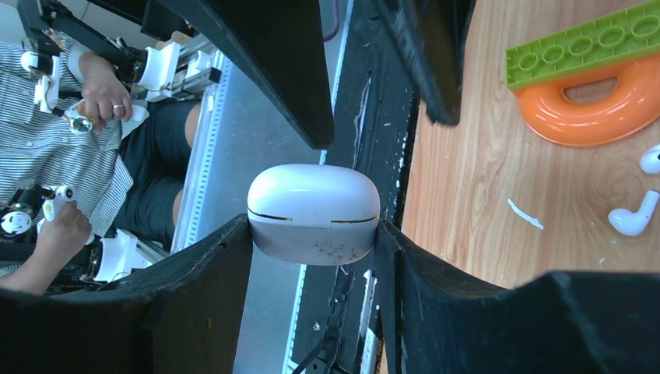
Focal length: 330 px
Range to pixel (x=16, y=153)? Answer: 87.7 cm
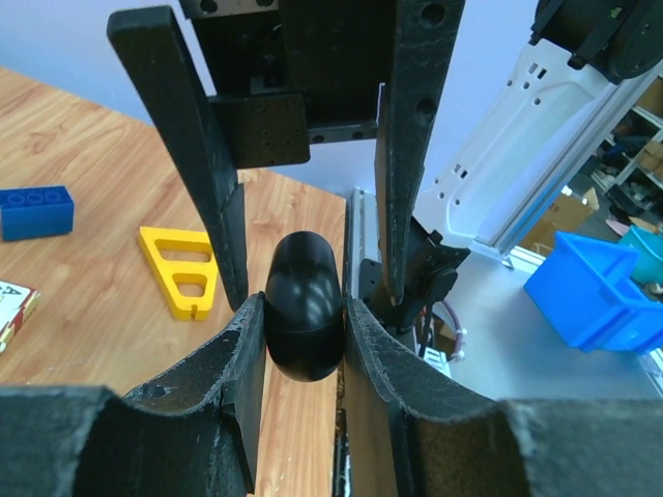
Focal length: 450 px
Range to pixel (x=51, y=272)? Answer: 42.0 cm
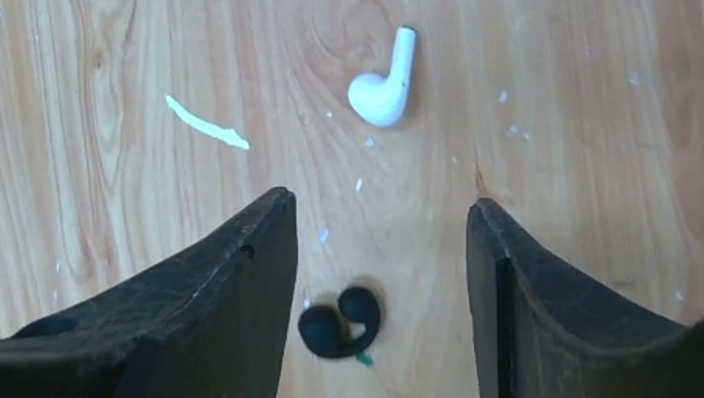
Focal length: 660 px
Range to pixel (x=193, y=182)? Answer: 23.2 cm
